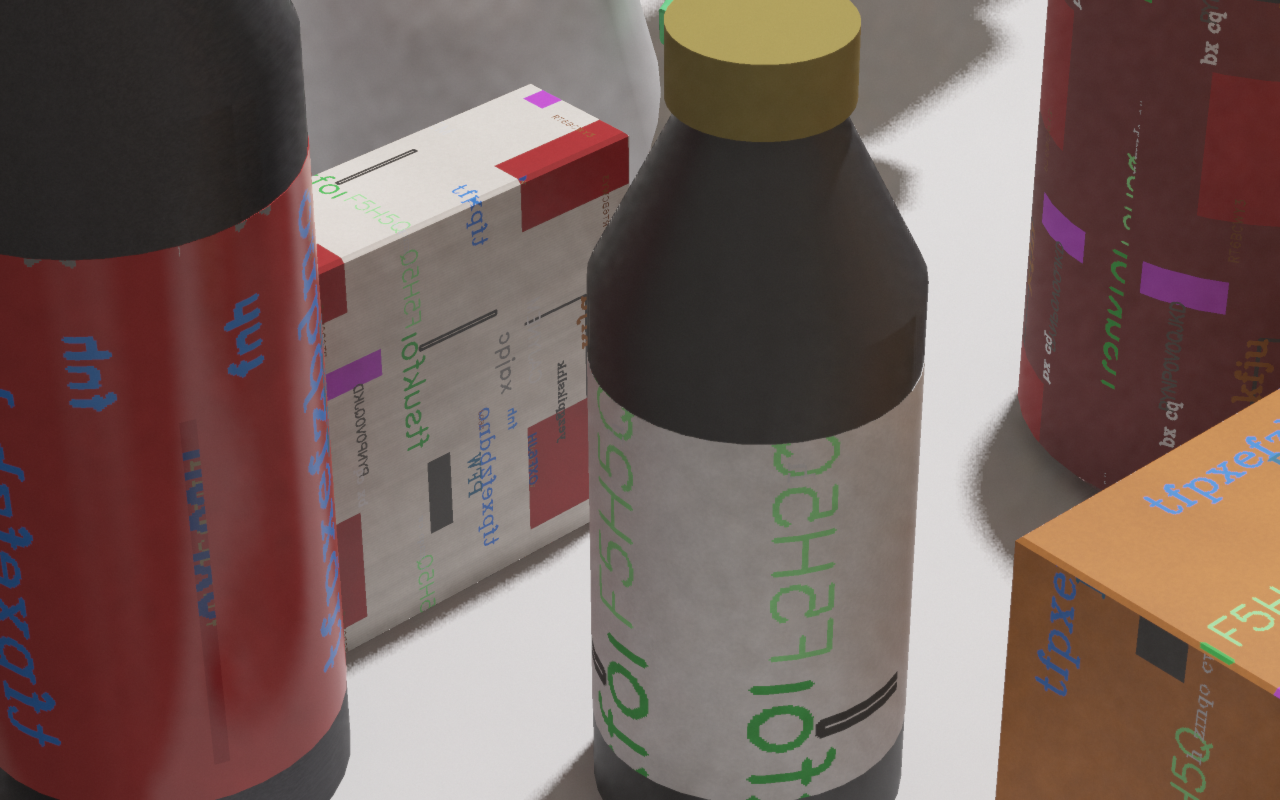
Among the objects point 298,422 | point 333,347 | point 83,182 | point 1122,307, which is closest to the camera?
point 83,182

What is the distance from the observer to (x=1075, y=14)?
0.574 metres

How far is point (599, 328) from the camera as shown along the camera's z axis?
0.490 m

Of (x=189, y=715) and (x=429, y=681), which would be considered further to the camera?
(x=429, y=681)

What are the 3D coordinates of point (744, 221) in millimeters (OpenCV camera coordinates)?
(16, -27, 471)

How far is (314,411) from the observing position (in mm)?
507

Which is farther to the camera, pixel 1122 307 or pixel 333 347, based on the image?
pixel 1122 307

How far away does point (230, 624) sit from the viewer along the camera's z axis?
50.6 cm

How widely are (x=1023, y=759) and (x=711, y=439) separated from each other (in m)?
0.078

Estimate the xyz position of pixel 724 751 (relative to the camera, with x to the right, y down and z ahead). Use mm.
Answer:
(14, 58, 516)

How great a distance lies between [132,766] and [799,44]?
0.542 feet

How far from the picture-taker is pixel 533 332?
1.899ft

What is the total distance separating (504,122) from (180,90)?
13.0 cm

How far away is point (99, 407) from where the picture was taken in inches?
18.75

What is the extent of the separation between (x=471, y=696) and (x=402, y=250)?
8.5 cm

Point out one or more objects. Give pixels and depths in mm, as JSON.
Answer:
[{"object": "box", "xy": [460, 346], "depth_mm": 566}]

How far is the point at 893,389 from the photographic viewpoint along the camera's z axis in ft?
1.602

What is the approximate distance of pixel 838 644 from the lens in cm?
50.8
